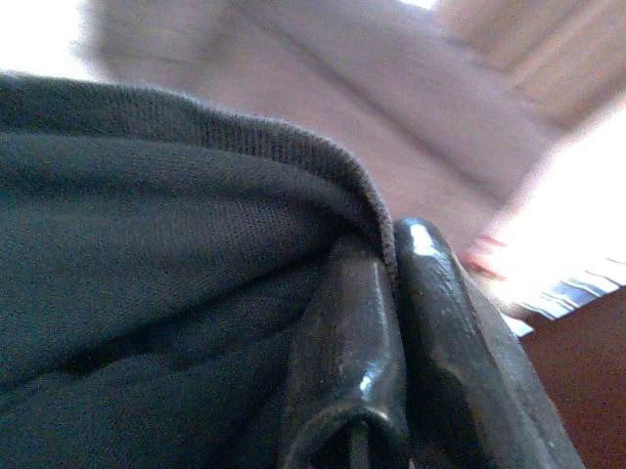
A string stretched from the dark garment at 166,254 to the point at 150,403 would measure 1.1 inches.
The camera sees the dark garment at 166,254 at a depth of 3.3 inches.
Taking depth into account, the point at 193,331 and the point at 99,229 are 1.2 inches apart.
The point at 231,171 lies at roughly 3.2 inches from the camera.
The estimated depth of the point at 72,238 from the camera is 3.2 inches.
